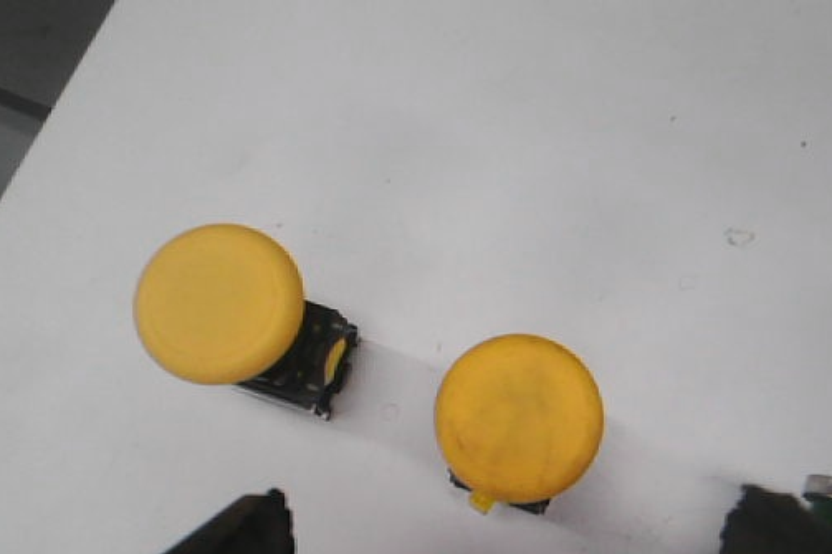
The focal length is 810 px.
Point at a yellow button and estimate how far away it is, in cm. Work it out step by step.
Location: (220, 293)
Edges: (134, 303), (303, 303)
Size in pixels = 303 − 134 = 169 px
True size ≈ 3.8 cm
Distance = focal length × true size ÷ size in pixels = 810 × 3.8 ÷ 169 = 18.2 cm
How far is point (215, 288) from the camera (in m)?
0.188
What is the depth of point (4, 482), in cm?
25.2
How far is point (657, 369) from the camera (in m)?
0.260
